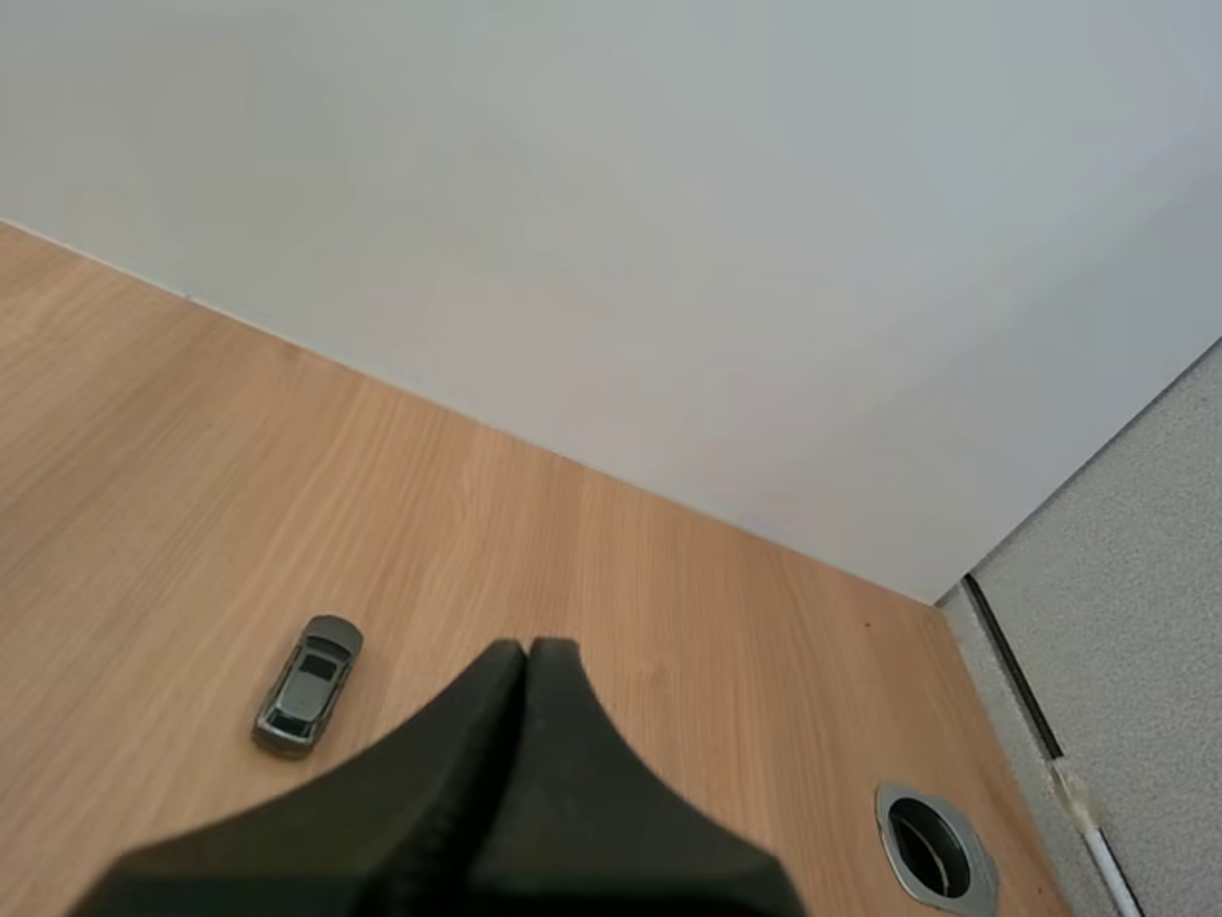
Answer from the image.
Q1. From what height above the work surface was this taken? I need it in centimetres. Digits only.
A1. 30.6

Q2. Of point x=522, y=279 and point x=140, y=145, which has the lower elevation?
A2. point x=140, y=145

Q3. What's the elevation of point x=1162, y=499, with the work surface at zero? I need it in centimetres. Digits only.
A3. 18.7

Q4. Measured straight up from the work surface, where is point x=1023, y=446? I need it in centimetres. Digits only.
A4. 15.7

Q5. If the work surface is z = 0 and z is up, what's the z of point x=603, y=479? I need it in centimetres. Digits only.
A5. 0.0

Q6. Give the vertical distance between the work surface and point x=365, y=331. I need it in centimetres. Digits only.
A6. 3.0

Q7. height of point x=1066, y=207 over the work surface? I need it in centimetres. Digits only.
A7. 29.5

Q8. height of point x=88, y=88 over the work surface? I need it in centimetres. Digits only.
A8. 10.4

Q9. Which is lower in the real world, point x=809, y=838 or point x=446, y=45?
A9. point x=809, y=838

